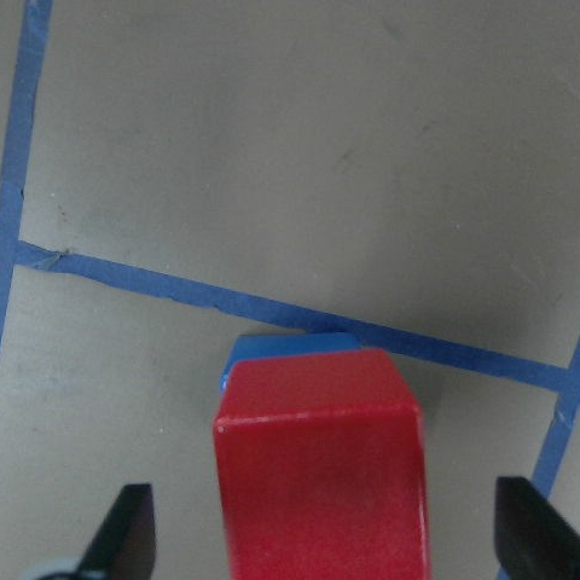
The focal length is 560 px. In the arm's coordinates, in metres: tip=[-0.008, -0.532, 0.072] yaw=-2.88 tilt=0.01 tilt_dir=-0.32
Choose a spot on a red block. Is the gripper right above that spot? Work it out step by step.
Red block: pixel (319, 473)
Where the gripper would land: (320, 492)
Offset right in the image ≈ -0.001 m
Offset up in the image ≈ 0.017 m
Image right, in the arm's axes = (cos(yaw), sin(yaw)) = (cos(-2.88), sin(-2.88)) = (-0.966, -0.259)
Image up, in the arm's axes = (-sin(yaw), cos(yaw)) = (0.259, -0.966)
Move = offset right * image right + offset up * image up = -0.001 * (-0.966, -0.259) + 0.017 * (0.259, -0.966) = (0.005, -0.016) m
Goal = tip + move = (-0.008, -0.532) + (0.005, -0.016) = (-0.003, -0.548) m
Length of the move = sqrt(0.005^2 + (-0.016)^2) = 0.017 m
Lined up (within 0.02 m)? 0.017 < 0.02, so yes
